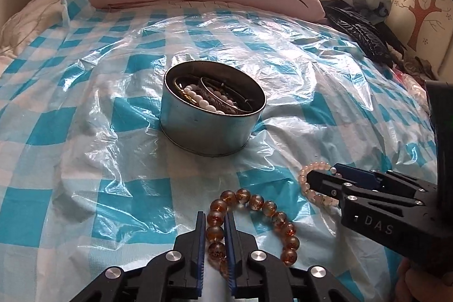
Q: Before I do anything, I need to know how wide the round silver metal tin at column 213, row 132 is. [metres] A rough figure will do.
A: 0.08 m
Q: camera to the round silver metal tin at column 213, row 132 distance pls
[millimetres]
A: 156 mm
